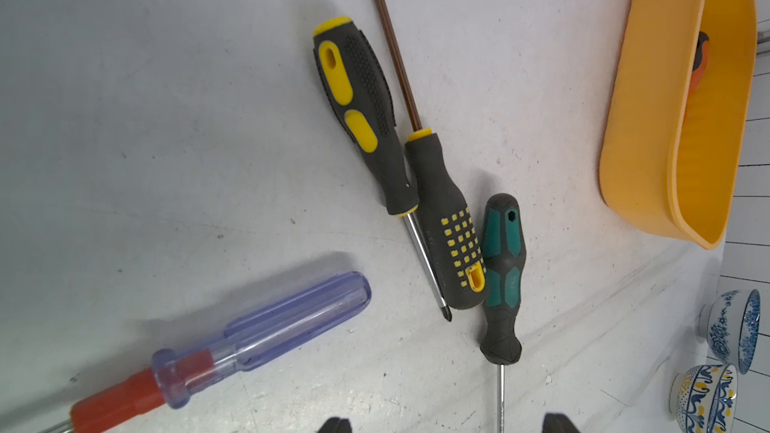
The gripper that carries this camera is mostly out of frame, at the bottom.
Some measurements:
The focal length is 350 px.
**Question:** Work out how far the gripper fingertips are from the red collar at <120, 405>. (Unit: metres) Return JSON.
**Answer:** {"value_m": 0.104}

